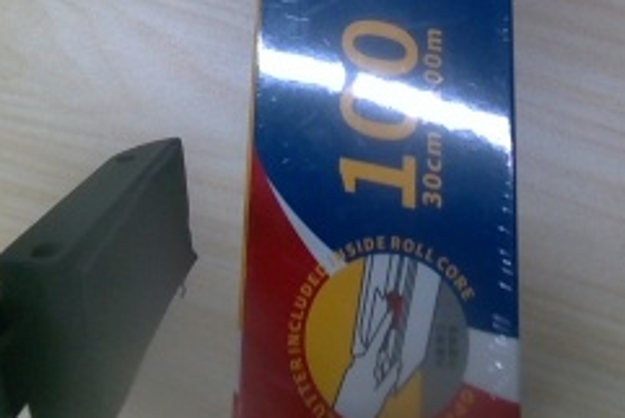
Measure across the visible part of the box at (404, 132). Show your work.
Actual size ≈ 4.9 cm
Edge pixels: (252, 132), (512, 132)
Apparent size = 512 − 252 = 260 px
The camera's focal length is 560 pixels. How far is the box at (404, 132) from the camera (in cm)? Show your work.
Distance = focal length × actual size ÷ apparent size = 560 × 4.9 ÷ 260 = 10.6 cm
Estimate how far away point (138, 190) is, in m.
0.080
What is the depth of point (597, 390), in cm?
14.5
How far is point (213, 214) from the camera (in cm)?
16.0
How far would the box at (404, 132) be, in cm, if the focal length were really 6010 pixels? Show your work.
Distance = focal length × actual size ÷ apparent size = 6010 × 4.9 ÷ 260 = 113.3 cm
